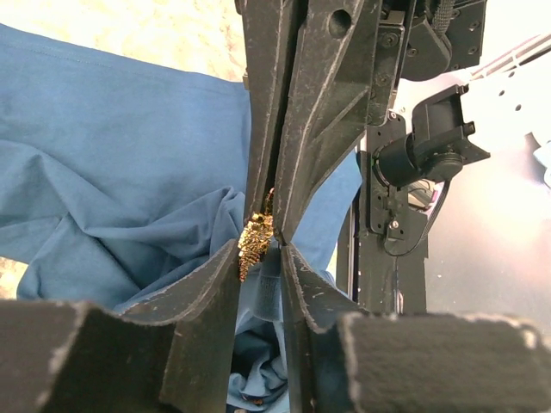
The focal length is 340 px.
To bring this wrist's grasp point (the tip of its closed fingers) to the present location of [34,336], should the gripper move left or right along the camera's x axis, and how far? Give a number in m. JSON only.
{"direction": "left", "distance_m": 0.019}

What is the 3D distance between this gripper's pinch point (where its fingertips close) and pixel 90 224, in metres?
0.202

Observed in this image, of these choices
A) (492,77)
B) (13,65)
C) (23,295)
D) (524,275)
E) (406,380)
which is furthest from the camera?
(524,275)

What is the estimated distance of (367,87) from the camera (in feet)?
0.477

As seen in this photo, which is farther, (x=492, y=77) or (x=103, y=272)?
(x=492, y=77)

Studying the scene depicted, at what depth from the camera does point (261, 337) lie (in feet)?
0.930

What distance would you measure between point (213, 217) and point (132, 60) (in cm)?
20.7

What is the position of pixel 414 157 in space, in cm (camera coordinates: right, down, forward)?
(17.4, -6.3, 41.6)

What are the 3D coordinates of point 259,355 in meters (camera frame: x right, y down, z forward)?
(-0.012, 0.122, 0.278)

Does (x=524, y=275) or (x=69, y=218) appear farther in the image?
(x=524, y=275)

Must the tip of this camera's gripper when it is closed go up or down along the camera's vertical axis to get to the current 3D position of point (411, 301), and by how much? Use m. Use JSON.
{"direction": "down", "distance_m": 0.106}

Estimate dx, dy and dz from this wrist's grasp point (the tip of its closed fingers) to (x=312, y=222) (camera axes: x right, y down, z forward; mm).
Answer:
(51, -1, 254)

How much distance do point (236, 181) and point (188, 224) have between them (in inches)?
3.73

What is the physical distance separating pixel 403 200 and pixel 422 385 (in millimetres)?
473

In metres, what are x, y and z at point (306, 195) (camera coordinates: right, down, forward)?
(0.014, -0.005, 0.143)

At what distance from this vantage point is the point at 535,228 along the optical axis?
2.054 ft

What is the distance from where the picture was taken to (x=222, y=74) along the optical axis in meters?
0.406

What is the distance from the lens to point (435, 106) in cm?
37.1

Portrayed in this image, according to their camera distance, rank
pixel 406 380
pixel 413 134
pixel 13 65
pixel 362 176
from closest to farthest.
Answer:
pixel 406 380 → pixel 13 65 → pixel 413 134 → pixel 362 176

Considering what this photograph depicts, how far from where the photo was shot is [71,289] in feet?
0.921

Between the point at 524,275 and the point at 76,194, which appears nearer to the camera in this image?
the point at 76,194

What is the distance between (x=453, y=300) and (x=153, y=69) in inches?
19.57

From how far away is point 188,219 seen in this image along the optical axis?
303 millimetres

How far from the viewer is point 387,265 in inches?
17.48

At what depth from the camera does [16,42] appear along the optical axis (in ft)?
1.021

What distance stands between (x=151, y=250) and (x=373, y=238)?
278mm

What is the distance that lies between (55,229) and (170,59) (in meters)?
0.221
